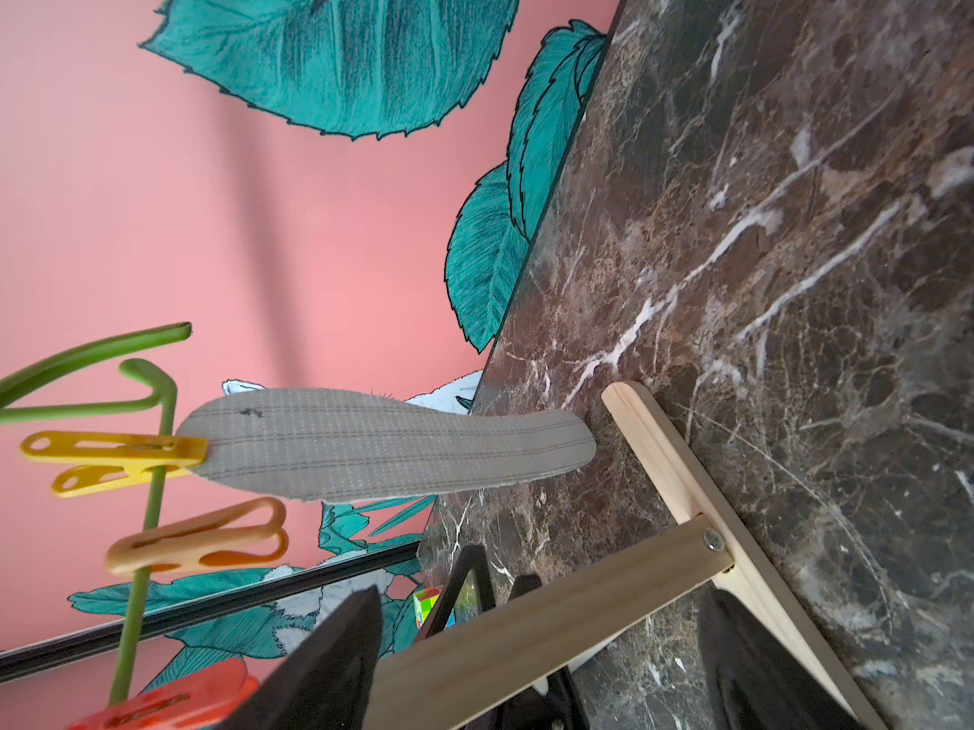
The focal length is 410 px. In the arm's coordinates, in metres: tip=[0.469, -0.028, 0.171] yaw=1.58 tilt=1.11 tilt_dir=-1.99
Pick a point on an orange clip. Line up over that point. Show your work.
Orange clip: pixel (185, 545)
Spot straight below the gripper: (868, 493)
Error right in the image ≈ -0.115 m
Error up in the image ≈ -0.016 m
Image right, in the arm's axes = (cos(yaw), sin(yaw)) = (cos(1.58), sin(1.58)) = (-0.009, 1.000)
Image up, in the arm's axes = (-sin(yaw), cos(yaw)) = (-1.000, -0.009)
Move = error right * image right + error up * image up = -0.115 * (-0.009, 1.000) + (-0.016) * (-1.000, -0.009) = (0.017, -0.115) m
Target = tip + move = (0.469, -0.028) + (0.017, -0.115) = (0.486, -0.143) m
Length of the move = sqrt(0.017^2 + (-0.115)^2) = 0.116 m
Lined up to begin with (within 0.02 m)? 0.116 >= 0.02, so no
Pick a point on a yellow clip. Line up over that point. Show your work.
Yellow clip: pixel (116, 460)
Spot straight below the gripper: (868, 493)
Error right in the image ≈ -0.141 m
Error up in the image ≈ 0.012 m
Image right, in the arm's axes = (cos(yaw), sin(yaw)) = (cos(1.58), sin(1.58)) = (-0.009, 1.000)
Image up, in the arm's axes = (-sin(yaw), cos(yaw)) = (-1.000, -0.009)
Move = error right * image right + error up * image up = -0.141 * (-0.009, 1.000) + 0.012 * (-1.000, -0.009) = (-0.011, -0.141) m
Target = tip + move = (0.469, -0.028) + (-0.011, -0.141) = (0.458, -0.169) m
Length of the move = sqrt((-0.011)^2 + (-0.141)^2) = 0.141 m
Lined up to begin with (within 0.02 m)? 0.141 >= 0.02, so no
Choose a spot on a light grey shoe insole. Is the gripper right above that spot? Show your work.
Light grey shoe insole: pixel (307, 444)
Spot straight below the gripper: (868, 493)
Error right in the image ≈ -0.155 m
Error up in the image ≈ 0.007 m
Image right, in the arm's axes = (cos(yaw), sin(yaw)) = (cos(1.58), sin(1.58)) = (-0.009, 1.000)
Image up, in the arm's axes = (-sin(yaw), cos(yaw)) = (-1.000, -0.009)
Move = error right * image right + error up * image up = -0.155 * (-0.009, 1.000) + 0.007 * (-1.000, -0.009) = (-0.006, -0.155) m
Target = tip + move = (0.469, -0.028) + (-0.006, -0.155) = (0.463, -0.183) m
Length of the move = sqrt((-0.006)^2 + (-0.155)^2) = 0.155 m
Lined up (within 0.02 m)? 0.155 >= 0.02, so no
